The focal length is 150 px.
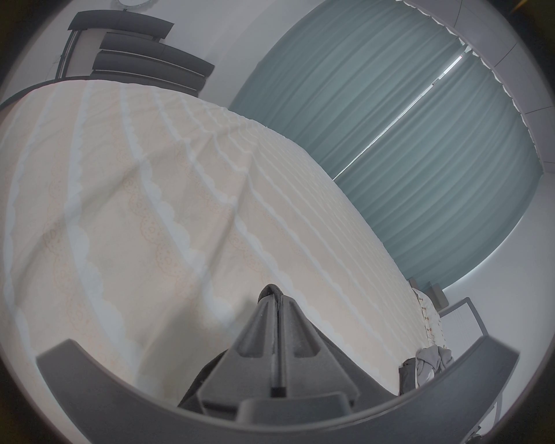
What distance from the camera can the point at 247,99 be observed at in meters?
1.607

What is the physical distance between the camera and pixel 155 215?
0.358 ft

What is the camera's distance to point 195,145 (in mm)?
204

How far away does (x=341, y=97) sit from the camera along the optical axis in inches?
42.98

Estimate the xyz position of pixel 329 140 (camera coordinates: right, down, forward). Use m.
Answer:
(0.496, -0.777, 1.274)

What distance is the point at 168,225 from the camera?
114mm

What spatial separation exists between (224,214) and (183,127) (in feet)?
0.695

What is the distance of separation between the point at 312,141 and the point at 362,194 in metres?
0.697

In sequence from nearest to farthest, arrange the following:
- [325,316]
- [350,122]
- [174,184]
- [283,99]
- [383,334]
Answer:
[174,184]
[325,316]
[383,334]
[350,122]
[283,99]

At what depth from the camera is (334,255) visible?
285mm

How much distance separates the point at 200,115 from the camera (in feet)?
0.949

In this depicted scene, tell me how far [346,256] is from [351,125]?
1.358 m

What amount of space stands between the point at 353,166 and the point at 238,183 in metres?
1.347

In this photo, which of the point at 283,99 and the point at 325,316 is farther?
the point at 283,99

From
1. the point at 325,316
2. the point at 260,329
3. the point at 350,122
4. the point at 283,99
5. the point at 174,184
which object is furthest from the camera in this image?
the point at 283,99

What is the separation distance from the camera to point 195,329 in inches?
3.28

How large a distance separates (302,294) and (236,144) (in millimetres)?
318

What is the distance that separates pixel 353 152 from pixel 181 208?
4.798ft

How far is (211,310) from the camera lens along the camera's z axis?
3.90 inches

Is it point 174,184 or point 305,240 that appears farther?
point 305,240

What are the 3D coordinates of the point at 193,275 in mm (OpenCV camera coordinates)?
(-64, 41, 103)

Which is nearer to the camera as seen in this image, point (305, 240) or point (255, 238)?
point (255, 238)

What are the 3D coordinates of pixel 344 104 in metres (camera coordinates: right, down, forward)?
(0.634, -1.102, 1.096)
